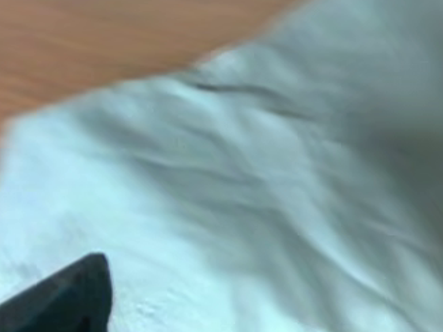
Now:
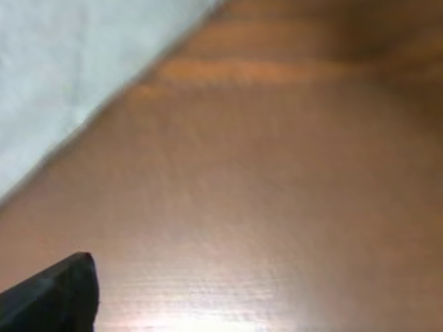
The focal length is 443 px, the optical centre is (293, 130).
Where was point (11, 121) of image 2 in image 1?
[190, 225]
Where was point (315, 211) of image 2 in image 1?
out of view
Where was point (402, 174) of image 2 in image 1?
out of view
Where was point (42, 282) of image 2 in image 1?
on the gripper
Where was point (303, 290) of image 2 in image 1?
out of view
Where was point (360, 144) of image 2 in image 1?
out of view
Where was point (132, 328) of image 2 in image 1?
out of view
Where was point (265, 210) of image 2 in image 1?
out of view
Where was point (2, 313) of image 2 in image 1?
on the gripper
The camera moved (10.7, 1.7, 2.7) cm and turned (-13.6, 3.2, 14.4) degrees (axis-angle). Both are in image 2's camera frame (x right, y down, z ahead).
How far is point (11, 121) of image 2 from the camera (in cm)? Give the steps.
Match in image 1: (190, 225)
Lens distortion: small
Without the rotation = (190, 225) rotated by (13.6, -3.2, -14.4) degrees = (181, 145)
Shift in x = 181 - 11 = 170 px
Pixels from centre = 181 - 293 = -112 px
Depth = (focal length · move right - pixels from centre · move ahead) / shift = (443 · 10.7 - (-112) · 2.7) / 170 = (4740.1 - (-302.4)) / 170 = 5042.5 / 170 = 29.7 cm
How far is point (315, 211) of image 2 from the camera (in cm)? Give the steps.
Match in image 1: out of view, so can't triangulate
Estimated depth ≈ 28.5 cm
